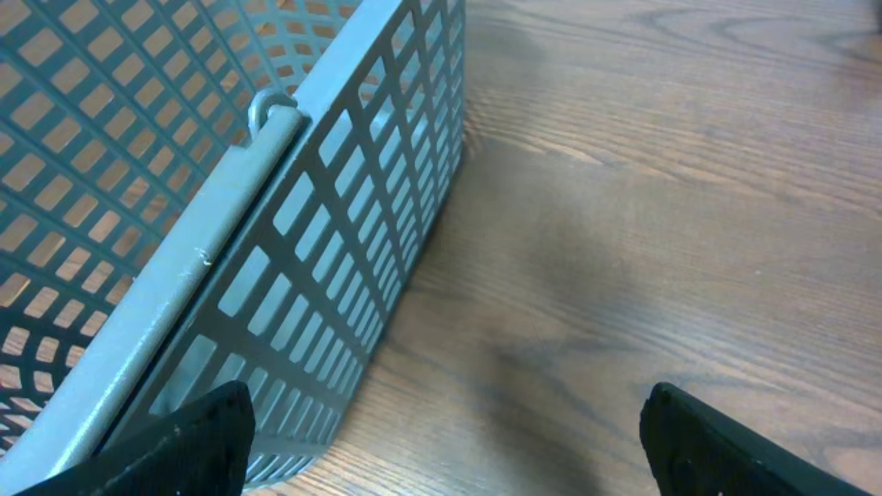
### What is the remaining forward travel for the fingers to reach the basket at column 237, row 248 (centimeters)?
Estimated 4.2 centimeters.

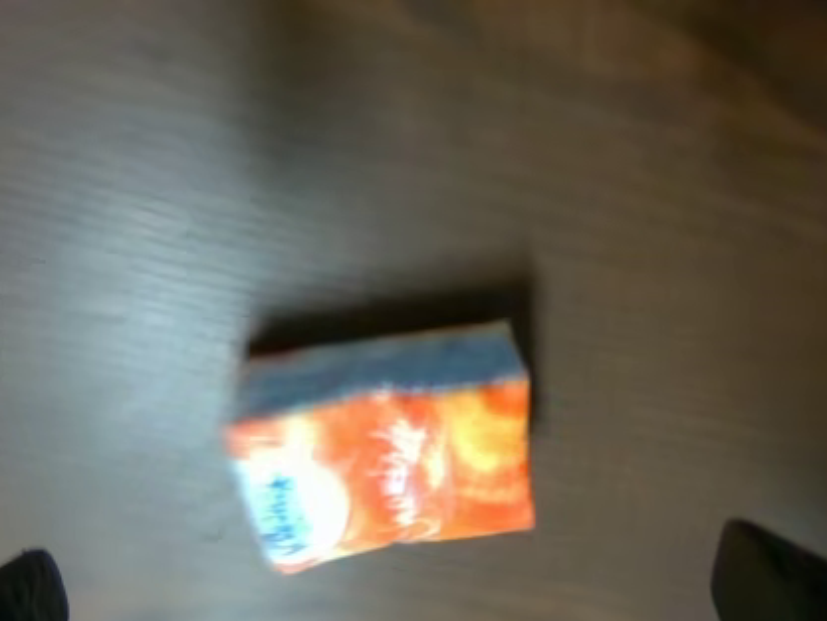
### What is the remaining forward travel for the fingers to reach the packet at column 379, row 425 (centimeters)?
Estimated 6.1 centimeters.

